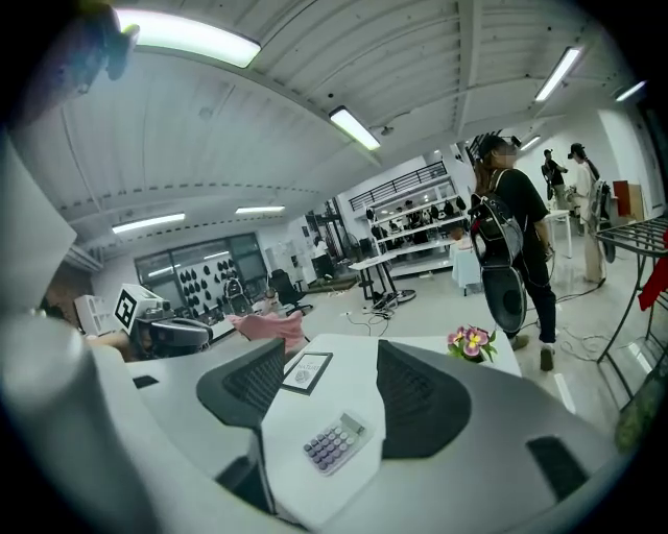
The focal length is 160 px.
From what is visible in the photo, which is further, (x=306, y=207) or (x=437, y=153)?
(x=437, y=153)

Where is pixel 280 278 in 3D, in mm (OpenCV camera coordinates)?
(-1311, 348, 3529)

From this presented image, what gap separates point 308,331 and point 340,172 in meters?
3.571

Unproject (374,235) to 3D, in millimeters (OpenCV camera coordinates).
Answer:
(854, -661, 3527)

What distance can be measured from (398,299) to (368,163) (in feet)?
10.512

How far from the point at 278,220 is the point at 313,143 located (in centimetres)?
339.3

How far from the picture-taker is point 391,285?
2.664m

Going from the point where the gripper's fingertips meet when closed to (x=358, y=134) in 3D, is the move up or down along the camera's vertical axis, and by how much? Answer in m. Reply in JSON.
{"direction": "up", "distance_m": 1.748}

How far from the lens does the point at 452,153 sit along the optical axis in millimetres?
2550

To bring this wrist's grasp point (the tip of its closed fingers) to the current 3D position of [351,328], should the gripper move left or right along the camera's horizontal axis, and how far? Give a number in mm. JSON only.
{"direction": "right", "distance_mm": 220}

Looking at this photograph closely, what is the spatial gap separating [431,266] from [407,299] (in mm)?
1159

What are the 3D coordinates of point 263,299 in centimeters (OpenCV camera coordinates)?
(-223.1, 109.3, 449.2)

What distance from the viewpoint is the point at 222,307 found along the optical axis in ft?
11.862

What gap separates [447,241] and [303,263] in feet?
13.989

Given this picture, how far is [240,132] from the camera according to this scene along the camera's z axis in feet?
4.564

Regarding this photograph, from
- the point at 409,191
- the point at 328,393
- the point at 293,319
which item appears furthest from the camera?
the point at 409,191

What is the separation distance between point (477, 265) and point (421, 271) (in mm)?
1856

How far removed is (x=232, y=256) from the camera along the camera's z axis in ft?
13.531

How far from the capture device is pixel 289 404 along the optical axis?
1.304ft

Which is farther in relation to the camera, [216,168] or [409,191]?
[409,191]

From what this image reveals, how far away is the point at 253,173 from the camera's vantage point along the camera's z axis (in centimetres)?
233.7

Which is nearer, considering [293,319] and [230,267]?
[293,319]

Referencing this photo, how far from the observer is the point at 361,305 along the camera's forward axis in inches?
114.69

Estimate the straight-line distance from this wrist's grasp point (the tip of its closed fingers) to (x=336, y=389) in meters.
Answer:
0.469

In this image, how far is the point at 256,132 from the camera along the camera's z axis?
4.948 feet

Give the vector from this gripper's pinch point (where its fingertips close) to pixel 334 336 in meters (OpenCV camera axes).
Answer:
(-0.005, 0.312, 0.647)

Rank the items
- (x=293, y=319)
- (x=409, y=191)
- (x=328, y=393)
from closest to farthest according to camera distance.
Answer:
(x=328, y=393) → (x=293, y=319) → (x=409, y=191)
